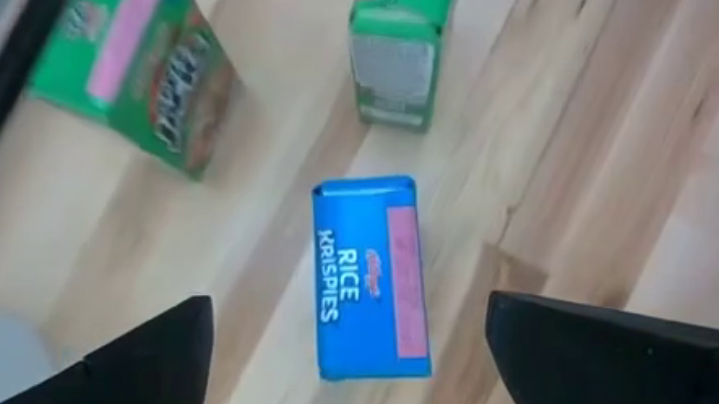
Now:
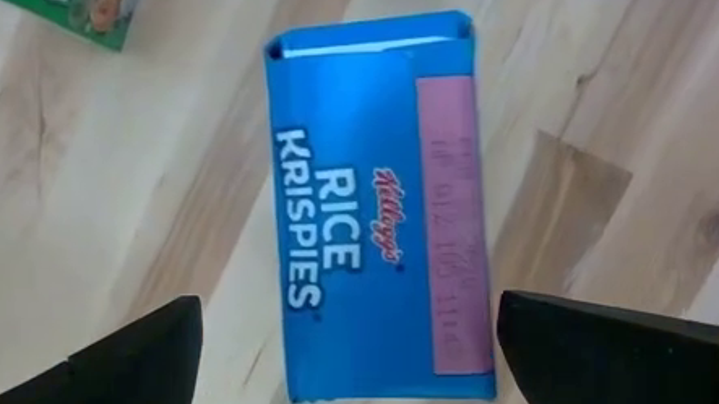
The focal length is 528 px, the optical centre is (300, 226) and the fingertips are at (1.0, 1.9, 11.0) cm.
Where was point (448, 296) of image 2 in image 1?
[404, 314]
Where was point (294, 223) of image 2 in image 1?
[325, 276]
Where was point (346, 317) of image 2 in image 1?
[351, 326]
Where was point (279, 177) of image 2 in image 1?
[318, 253]
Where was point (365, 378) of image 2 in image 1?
[361, 361]
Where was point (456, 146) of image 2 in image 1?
[407, 240]
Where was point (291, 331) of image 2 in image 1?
[321, 336]
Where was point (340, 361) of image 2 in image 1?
[348, 351]
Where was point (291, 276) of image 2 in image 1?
[322, 304]
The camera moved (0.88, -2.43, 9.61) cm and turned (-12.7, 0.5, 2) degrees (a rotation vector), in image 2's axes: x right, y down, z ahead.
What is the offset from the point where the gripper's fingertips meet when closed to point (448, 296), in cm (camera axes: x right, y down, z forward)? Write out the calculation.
Match in image 1: (404, 314)
Lens distortion: small
With the camera's turn undone = (404, 314) rotated by (12.7, -0.5, -2) degrees = (399, 193)
Shift in y = 193 - 296 = -103 px
Pixels from centre = 193 - 226 = -33 px
Depth = (focal length · move down - pixels from centre · move ahead) / shift = (528 · (-2.43) - (-33) · 9.61) / (-103) = (-1283.04 - (-317.13)) / (-103) = -965.91 / (-103) = 9.4 cm
Right of the camera = (x - centre x) · depth / focal length = (448 - 300) · 9.4 / 528 = 2.6 cm
Down from the camera = (y - centre y) · depth / focal length = (296 - 226) · 9.4 / 528 = 1.2 cm
Offset = (right, down, depth) - fingertips = (2.6, 1.2, 9.4) - (1.0, 1.9, 11.0) = (1.6, -0.7, -1.6) cm
Is that point where the fingertips would close? maybe
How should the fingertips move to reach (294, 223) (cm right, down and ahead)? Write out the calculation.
Match in image 1: (325, 276)
Lens distortion: small
With the camera's turn undone = (325, 276) rotated by (12.7, -0.5, -2) degrees = (320, 158)
Shift in y = 158 - 223 = -65 px
Pixels from centre = 158 - 226 = -68 px
Depth = (focal length · move down - pixels from centre · move ahead) / shift = (528 · (-2.43) - (-68) · 9.61) / (-65) = (-1283.04 - (-653.48)) / (-65) = -629.56 / (-65) = 9.7 cm
Right of the camera = (x - centre x) · depth / focal length = (294 - 300) · 9.7 / 528 = -0.1 cm
Down from the camera = (y - centre y) · depth / focal length = (223 - 226) · 9.7 / 528 = -0.1 cm
Offset = (right, down, depth) - fingertips = (-0.1, -0.1, 9.7) - (1.0, 1.9, 11.0) = (-1.1, -2.0, -1.3) cm
Is that point where the fingertips would close? no
